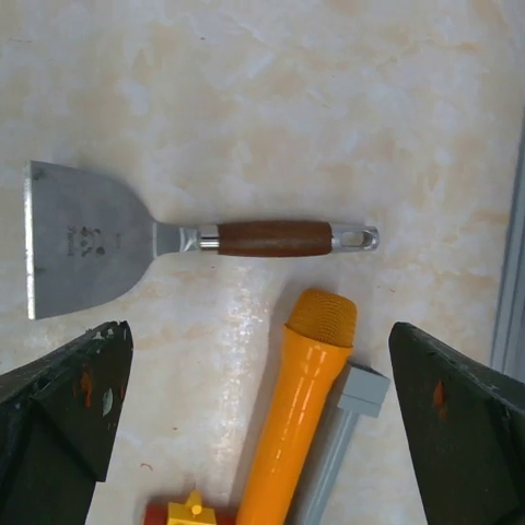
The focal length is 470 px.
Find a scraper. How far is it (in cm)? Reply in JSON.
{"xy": [96, 240], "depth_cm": 29.2}
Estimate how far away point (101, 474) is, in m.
0.123
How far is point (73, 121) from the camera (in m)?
0.300
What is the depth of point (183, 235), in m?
0.314
